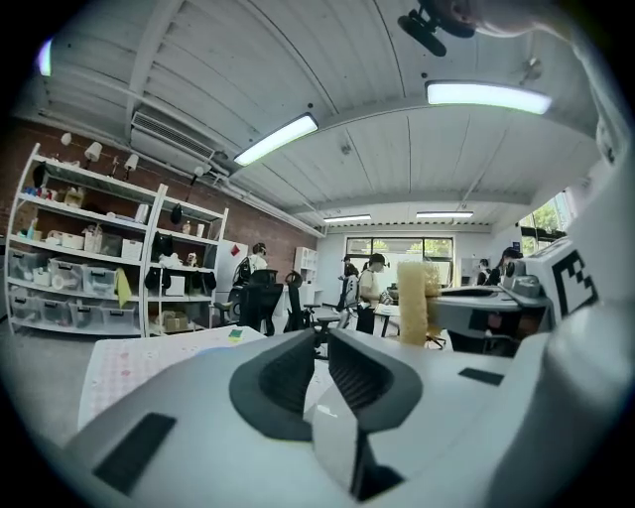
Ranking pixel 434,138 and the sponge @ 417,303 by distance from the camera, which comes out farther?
The more distant is pixel 434,138.
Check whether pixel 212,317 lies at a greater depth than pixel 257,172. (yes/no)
No.
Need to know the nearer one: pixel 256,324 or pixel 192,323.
Closer: pixel 256,324
